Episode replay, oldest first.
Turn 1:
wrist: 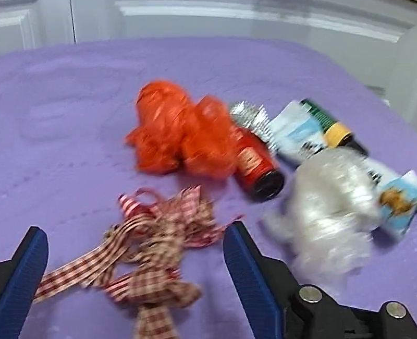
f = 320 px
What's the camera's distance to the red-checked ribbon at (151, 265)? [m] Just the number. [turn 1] 0.131
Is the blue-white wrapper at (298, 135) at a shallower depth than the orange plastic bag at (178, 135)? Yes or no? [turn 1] No
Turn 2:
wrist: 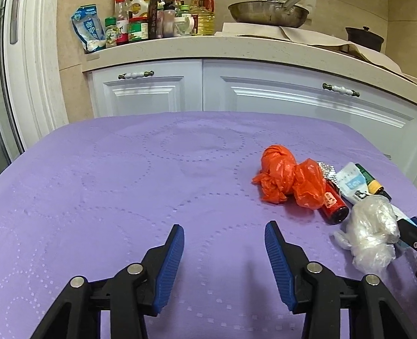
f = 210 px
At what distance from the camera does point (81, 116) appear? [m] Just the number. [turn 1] 0.252
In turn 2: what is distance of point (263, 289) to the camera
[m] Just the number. 0.129
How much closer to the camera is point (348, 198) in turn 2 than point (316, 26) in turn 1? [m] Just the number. 0.362
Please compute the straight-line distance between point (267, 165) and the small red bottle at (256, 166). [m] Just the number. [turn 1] 0.007
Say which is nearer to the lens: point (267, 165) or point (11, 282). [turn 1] point (11, 282)
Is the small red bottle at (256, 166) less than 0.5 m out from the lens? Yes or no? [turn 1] Yes
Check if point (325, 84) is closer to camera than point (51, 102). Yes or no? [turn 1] No
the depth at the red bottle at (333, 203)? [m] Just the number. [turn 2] 0.174
